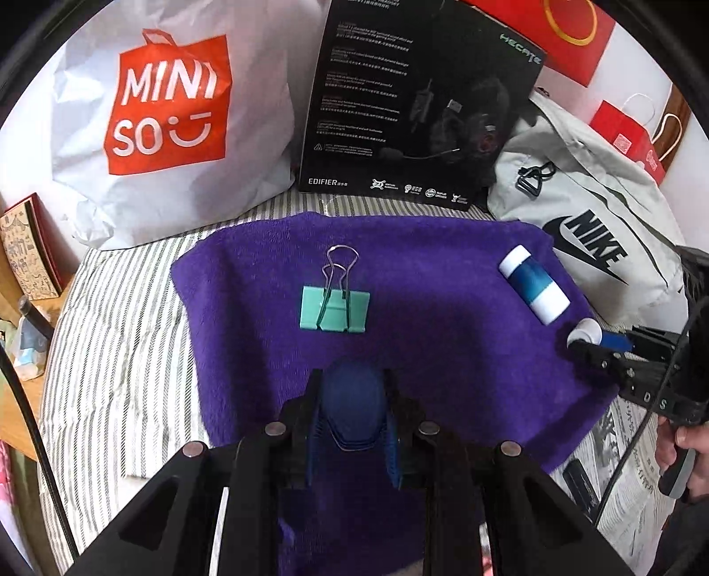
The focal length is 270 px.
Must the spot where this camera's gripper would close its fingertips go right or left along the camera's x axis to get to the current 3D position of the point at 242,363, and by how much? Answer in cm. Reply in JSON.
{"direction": "left", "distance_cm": 5.7}

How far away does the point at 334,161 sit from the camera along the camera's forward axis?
232mm

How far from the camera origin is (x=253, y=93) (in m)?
0.117

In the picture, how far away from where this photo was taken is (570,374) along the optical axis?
0.613 feet

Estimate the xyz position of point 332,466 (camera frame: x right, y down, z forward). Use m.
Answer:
(-0.009, 0.084, 0.127)

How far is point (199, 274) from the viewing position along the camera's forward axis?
0.471 ft

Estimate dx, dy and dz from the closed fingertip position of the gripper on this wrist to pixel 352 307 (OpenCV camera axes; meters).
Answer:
(0.001, -0.035, 0.037)

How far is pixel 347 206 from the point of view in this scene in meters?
0.260

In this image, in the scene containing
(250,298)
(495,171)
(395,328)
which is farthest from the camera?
(495,171)

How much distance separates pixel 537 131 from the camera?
7.60 inches

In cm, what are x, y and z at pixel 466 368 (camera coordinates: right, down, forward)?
(8.2, 4.3, 17.5)

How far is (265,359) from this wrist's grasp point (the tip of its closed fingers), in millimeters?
54

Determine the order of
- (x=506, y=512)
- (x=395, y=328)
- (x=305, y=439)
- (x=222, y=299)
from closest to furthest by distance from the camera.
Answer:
(x=506, y=512) → (x=305, y=439) → (x=222, y=299) → (x=395, y=328)

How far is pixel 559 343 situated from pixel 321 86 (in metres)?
0.313

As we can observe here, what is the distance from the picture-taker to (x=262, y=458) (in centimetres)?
6.1

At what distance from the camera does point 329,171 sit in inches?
9.49

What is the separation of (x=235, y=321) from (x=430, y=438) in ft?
0.392

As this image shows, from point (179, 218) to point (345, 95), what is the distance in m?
0.168

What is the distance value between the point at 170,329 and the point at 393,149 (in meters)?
0.245

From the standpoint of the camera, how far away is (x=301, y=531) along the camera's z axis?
94 mm

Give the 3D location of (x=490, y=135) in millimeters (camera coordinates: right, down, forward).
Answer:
(146, -179, 214)

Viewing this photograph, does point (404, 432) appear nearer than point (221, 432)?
Yes

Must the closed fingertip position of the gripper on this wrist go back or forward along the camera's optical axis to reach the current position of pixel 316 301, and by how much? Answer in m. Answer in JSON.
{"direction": "forward", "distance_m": 0.033}

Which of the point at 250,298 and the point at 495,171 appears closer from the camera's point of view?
the point at 250,298

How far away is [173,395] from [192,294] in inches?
2.48

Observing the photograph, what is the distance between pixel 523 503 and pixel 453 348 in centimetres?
14.6

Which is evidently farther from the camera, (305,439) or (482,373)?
(482,373)
